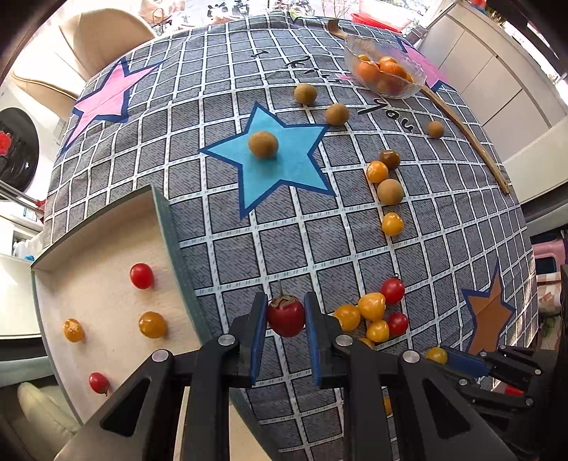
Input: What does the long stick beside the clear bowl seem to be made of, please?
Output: Wood
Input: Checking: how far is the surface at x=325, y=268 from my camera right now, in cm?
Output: approx. 17.9 cm
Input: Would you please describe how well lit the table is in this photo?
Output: The table is brightly and clearly lit, so the items on it are easy to see.
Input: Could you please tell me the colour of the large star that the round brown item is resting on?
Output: Blue with a darker blue edge
